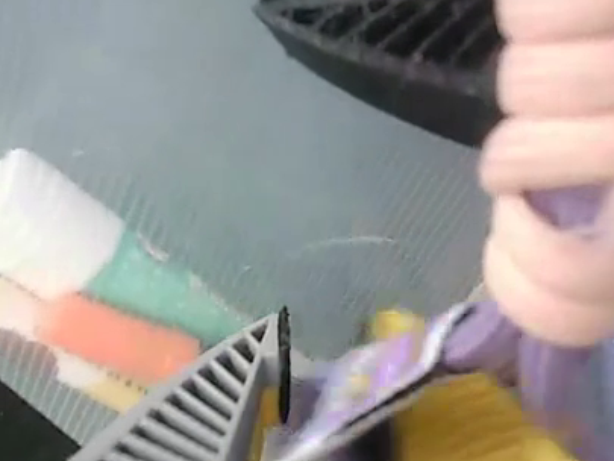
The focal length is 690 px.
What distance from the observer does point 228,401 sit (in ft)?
0.361

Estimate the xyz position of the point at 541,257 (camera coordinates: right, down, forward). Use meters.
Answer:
(0.031, 0.003, 0.087)

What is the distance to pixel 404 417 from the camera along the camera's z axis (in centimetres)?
10.6

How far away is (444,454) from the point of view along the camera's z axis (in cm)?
9.3

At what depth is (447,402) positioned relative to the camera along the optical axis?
104 millimetres

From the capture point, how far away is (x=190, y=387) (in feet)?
0.377

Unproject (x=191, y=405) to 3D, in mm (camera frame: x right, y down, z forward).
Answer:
(-18, 27, 108)

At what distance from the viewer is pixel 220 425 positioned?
0.104 meters

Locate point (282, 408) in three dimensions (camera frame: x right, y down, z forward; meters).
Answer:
(-0.004, 0.033, 0.127)

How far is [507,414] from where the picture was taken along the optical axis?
0.099 m

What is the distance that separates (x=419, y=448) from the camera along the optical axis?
0.314ft

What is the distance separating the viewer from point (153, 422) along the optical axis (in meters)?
0.103
